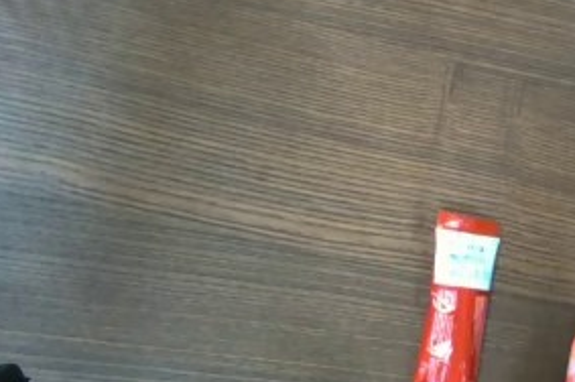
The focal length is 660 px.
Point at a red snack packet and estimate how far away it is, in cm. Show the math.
Pixel: (468, 236)
Edges: (416, 370), (476, 379)
Size in the image = sqrt((476 - 416)**2 + (379 - 370)**2) = 61 px
True size ~ 2.8 cm
Depth = focal length * true size / size in the image = 660 * 2.8 / 61 = 30.3 cm
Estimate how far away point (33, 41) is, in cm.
27.9
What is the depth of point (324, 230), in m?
0.30
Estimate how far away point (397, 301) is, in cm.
30.1
